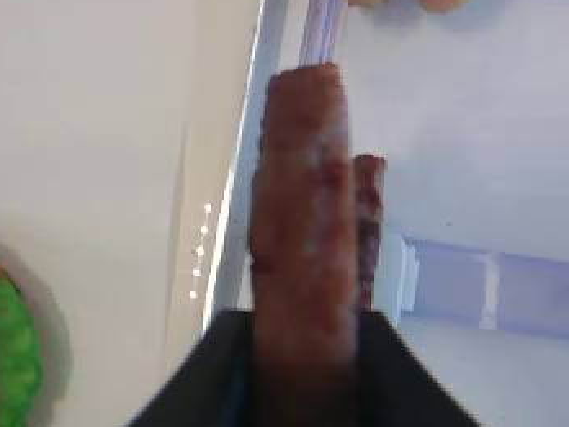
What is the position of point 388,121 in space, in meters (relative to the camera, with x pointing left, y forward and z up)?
(-0.045, 0.343, 0.040)

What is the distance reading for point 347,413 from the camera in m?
0.102

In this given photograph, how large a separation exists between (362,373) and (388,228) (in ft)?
0.810

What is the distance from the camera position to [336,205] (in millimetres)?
105

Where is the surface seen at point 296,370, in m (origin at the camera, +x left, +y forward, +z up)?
(-0.002, 0.103, -0.020)

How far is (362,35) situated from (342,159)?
0.245 metres

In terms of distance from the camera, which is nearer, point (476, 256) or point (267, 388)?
point (267, 388)

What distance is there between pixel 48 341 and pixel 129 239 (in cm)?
5.6

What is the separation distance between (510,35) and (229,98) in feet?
0.406

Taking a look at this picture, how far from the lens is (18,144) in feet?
1.152

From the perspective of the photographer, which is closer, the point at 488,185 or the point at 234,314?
the point at 234,314

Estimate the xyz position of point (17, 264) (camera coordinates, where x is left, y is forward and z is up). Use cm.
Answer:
(11.6, 35.1, -2.2)

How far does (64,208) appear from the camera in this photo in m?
0.350

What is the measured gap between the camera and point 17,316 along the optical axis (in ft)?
1.083

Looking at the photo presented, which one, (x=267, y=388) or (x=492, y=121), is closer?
(x=267, y=388)

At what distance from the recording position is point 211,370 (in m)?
0.098

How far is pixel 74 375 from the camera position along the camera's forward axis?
0.350m

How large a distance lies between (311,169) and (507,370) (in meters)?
0.260

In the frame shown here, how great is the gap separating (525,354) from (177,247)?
156 mm

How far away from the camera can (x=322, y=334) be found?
4.01 inches

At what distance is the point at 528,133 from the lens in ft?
1.114
